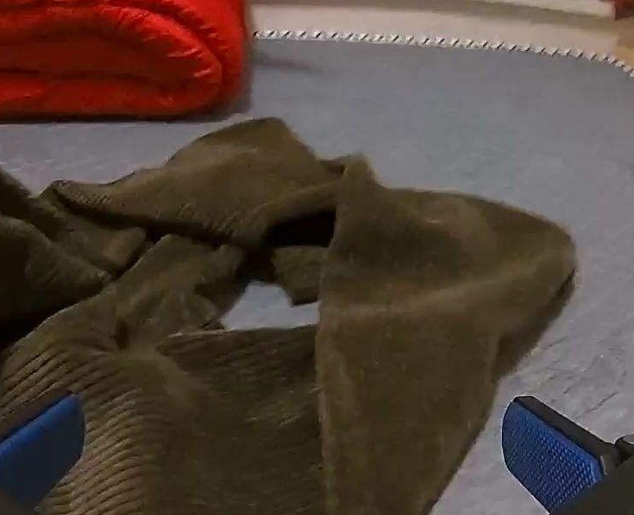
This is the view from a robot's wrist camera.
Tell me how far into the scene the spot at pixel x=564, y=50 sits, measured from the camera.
approx. 1334 millimetres
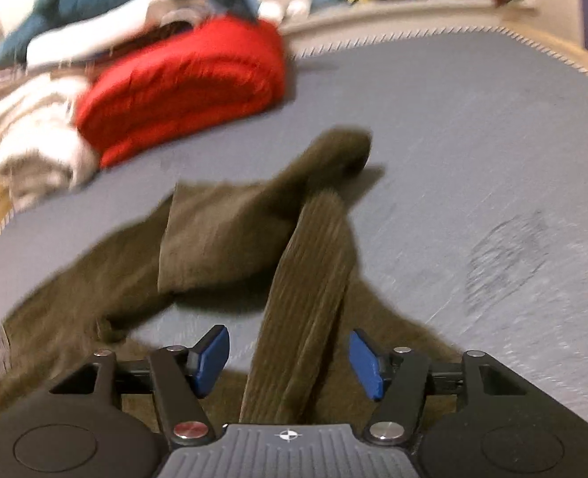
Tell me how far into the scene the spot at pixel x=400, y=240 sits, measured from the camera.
approx. 336 millimetres
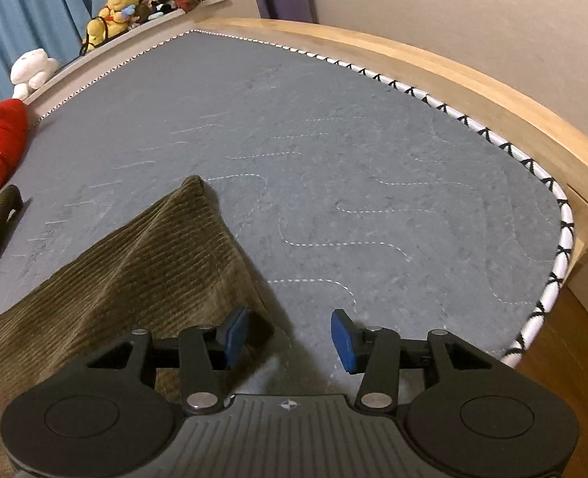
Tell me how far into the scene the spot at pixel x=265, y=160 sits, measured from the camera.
approx. 327 millimetres
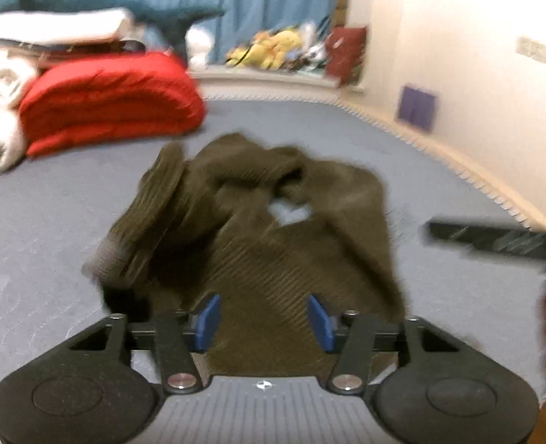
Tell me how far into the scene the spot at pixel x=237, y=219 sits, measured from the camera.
approx. 389 millimetres
